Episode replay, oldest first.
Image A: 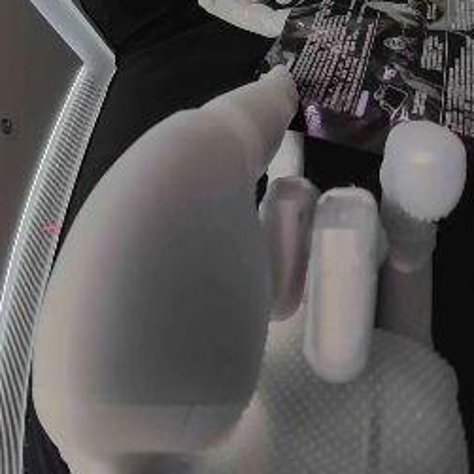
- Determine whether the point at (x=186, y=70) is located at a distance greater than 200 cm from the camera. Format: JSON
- {"answer": false}
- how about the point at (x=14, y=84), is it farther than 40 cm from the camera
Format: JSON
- {"answer": true}
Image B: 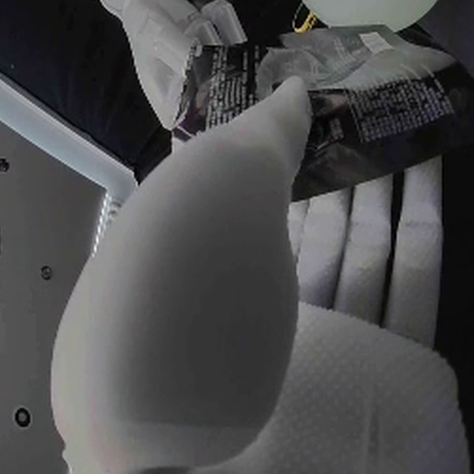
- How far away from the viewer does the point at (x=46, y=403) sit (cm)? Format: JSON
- {"answer_cm": 103}
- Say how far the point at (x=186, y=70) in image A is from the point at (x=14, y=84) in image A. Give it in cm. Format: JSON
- {"answer_cm": 96}
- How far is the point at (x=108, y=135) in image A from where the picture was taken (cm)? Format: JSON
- {"answer_cm": 129}
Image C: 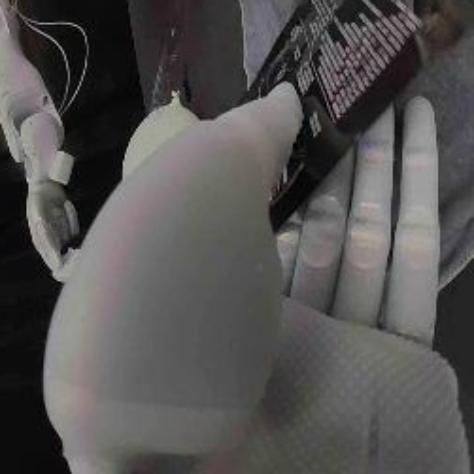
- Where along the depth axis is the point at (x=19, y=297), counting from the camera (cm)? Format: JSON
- {"answer_cm": 93}
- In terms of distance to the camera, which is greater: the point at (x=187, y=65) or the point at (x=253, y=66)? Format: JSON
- {"answer": "point at (x=187, y=65)"}
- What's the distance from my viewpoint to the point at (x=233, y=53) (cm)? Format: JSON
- {"answer_cm": 27}
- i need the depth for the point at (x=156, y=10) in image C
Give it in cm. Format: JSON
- {"answer_cm": 43}
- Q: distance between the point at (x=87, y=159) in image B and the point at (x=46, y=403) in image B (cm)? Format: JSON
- {"answer_cm": 122}
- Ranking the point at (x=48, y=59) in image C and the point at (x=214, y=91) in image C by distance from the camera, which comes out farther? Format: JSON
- {"answer": "point at (x=48, y=59) in image C"}
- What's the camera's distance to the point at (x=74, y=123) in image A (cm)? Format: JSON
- {"answer_cm": 128}
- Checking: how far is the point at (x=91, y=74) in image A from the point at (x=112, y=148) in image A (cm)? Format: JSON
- {"answer_cm": 55}
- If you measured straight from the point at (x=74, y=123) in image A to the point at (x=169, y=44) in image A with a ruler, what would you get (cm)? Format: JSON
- {"answer_cm": 68}
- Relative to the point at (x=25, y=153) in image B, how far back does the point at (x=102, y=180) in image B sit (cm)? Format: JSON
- {"answer_cm": 39}
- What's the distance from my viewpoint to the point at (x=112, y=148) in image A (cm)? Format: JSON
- {"answer_cm": 122}
